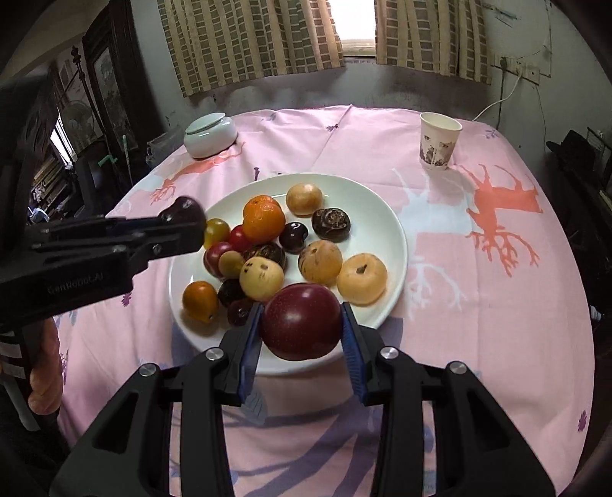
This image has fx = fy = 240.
> Please give distance of the spot at pixel (305,398) from the spot at pixel (499,254). Give it in centimetres. Just the number.
25.4
> The spot at pixel (499,254) is it farther from camera than the spot at pixel (305,398)? Yes or no?
yes
> Using depth, how far is the spot at pixel (434,335) from the spot at pixel (263,173)? Give it in centimetres. Just the number.
34.6
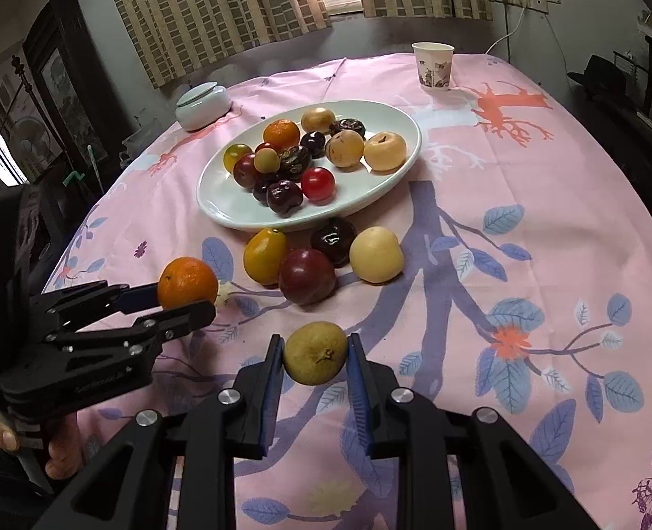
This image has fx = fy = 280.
> Please give distance of the spot at pixel (511,214) from the spot at pixel (136,328). Give it in centimetres. Just the number.
27.6
> The spot at pixel (200,81) is it farther from camera than the spot at pixel (373,298)? Yes or no?
yes
> Using depth, how far is the spot at pixel (267,180) from the spot at pixel (450,81)? Give it in centimetres. Just the number.
40.9
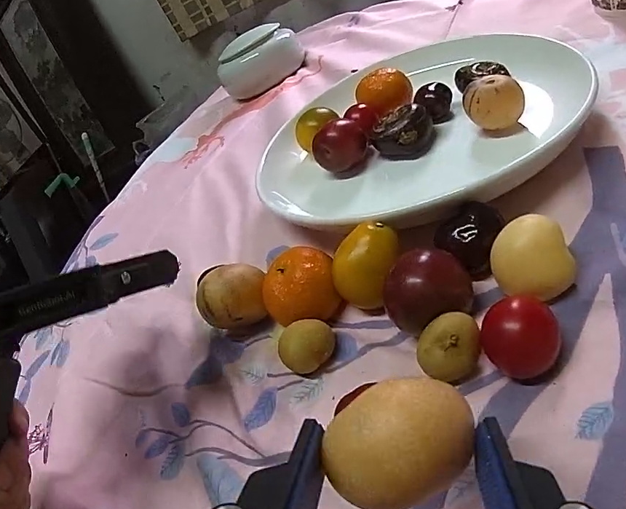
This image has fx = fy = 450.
> Please give distance of the spot at pixel (350,374) from the spot at pixel (393,155). Give it in centimetres. Just the number.
16.6
> The spot at pixel (477,132) is it farther from camera than the spot at pixel (350,374)? Yes or no?
yes
> Using depth, how far is the spot at pixel (501,464) from the spot at pixel (477,132)? Give it in centimetres. Just the number.
25.6
